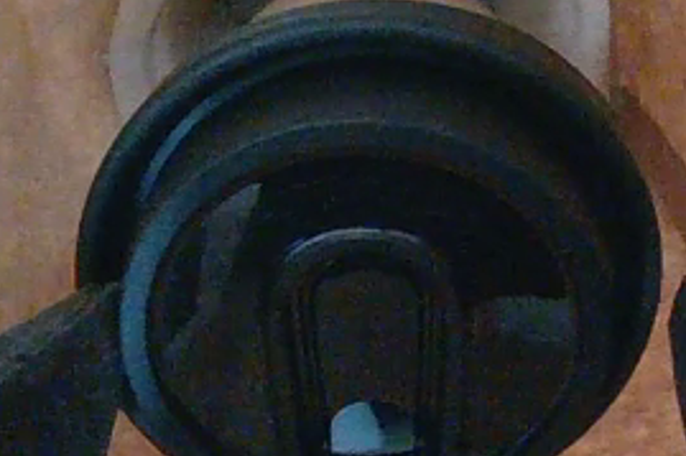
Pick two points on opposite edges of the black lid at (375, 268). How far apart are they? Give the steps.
Real size ≈ 7.6 cm
Endpoints: (178, 71), (557, 449)
Apparent size = √((557 - 178)² + (449 - 71)²) = 535 px
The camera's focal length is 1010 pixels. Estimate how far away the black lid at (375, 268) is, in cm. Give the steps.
Distance from the camera = focal length × real size / apparent size = 1010 × 7.6 / 535 = 14.3 cm
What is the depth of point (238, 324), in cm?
14.0
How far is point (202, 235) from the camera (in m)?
0.14
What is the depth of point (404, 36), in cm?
13.4
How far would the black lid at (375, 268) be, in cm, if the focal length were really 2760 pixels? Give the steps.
Distance from the camera = focal length × real size / apparent size = 2760 × 7.6 / 535 = 39.2 cm
